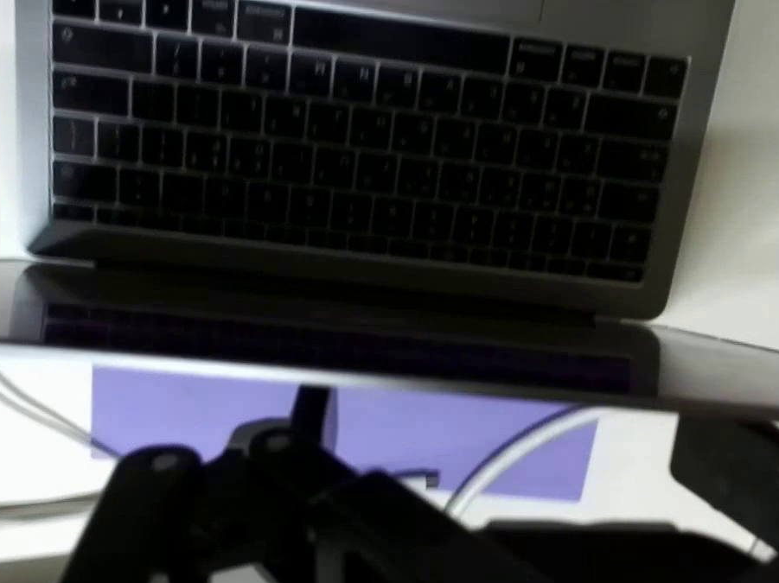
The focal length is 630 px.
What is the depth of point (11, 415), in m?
0.311
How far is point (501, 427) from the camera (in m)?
0.327
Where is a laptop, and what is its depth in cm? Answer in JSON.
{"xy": [412, 148], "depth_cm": 27.8}
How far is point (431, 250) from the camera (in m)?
0.291
